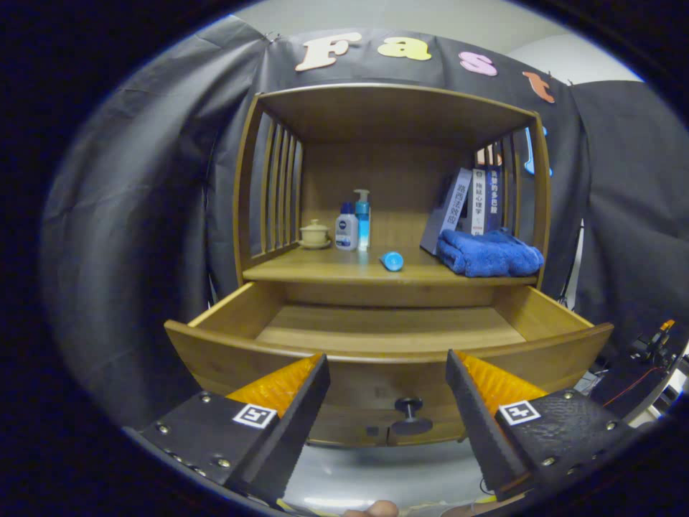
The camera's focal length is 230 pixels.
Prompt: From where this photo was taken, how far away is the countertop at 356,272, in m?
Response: About 0.388 m from the camera.

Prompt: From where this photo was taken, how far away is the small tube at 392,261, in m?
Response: About 0.390 m from the camera.

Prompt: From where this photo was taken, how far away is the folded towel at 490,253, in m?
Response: About 0.323 m from the camera.

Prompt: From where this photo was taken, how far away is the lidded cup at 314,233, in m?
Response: About 0.620 m from the camera.

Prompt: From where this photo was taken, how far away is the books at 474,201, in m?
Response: About 0.490 m from the camera.

